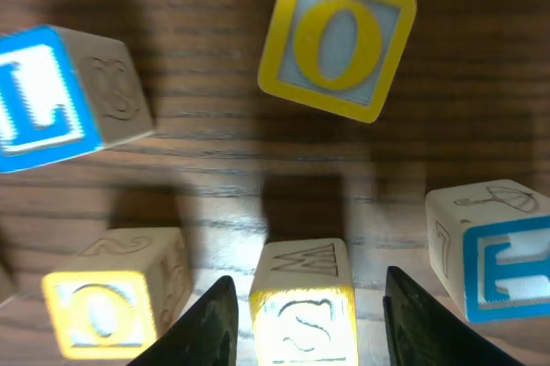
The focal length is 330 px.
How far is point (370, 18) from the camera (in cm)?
7.3
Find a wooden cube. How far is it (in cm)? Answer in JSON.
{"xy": [117, 293], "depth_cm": 9.4}
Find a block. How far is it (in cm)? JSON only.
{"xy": [503, 232], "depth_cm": 8.5}
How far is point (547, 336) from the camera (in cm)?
12.9
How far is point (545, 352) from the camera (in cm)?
13.1
